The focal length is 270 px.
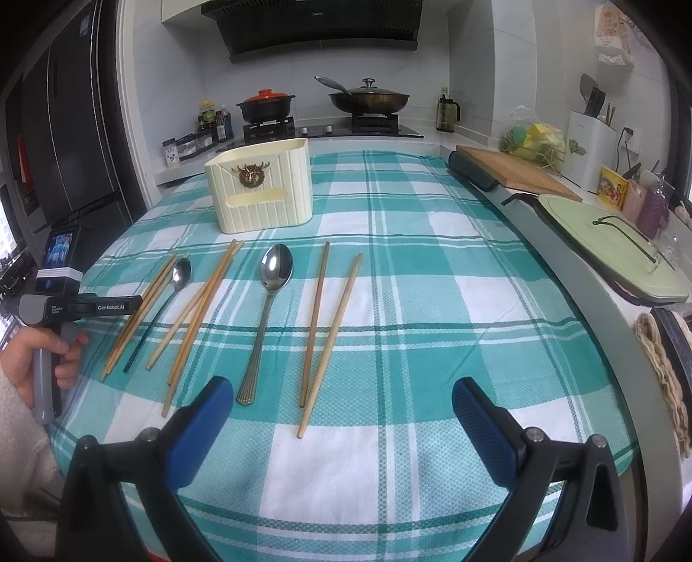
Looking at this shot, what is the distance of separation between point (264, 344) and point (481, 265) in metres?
0.28

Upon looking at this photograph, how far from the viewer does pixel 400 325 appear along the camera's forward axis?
0.817 feet

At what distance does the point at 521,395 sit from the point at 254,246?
37.5 cm

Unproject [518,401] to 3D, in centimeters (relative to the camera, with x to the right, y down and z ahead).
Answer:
(14.8, 8.6, 17.3)

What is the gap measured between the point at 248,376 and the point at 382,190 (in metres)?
0.45

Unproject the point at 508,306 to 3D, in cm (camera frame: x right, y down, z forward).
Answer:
(18.8, 0.8, 25.6)

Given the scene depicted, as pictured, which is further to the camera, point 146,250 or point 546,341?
point 146,250

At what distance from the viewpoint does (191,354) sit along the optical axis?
22.8 centimetres

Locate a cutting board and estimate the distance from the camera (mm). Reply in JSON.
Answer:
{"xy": [515, 173], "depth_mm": 406}

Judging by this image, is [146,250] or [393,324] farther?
[146,250]

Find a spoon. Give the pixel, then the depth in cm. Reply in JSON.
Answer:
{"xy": [270, 298], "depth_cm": 28.3}

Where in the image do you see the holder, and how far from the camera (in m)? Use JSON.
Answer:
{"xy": [262, 190], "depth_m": 0.363}

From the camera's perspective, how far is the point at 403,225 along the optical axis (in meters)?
0.39

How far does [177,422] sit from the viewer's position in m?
0.07

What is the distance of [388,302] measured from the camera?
10.70 inches

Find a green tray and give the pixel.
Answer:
[614,242]

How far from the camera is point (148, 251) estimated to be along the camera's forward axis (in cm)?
39.6

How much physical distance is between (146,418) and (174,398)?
1.45 inches

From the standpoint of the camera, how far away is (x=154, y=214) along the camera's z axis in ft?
1.79

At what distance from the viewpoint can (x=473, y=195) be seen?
19.99 inches

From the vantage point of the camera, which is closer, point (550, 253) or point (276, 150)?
point (550, 253)
